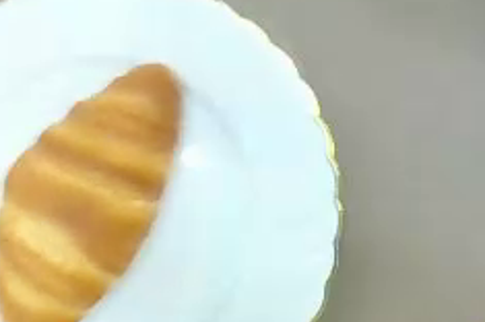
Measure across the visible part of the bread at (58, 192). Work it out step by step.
Real size ≈ 6.5 cm
Edges: (9, 174), (150, 227)
Apparent size = √((150 − 9)² + (227 − 174)²) = 151 px
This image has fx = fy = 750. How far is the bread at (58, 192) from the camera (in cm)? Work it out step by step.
Distance from the camera = focal length × real size ÷ apparent size = 750 × 6.5 ÷ 151 = 32.3 cm
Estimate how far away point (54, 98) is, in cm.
34.6
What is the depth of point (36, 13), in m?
0.341
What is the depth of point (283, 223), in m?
0.332
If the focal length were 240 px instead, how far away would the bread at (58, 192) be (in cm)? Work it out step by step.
Distance from the camera = focal length × real size ÷ apparent size = 240 × 6.5 ÷ 151 = 10.3 cm
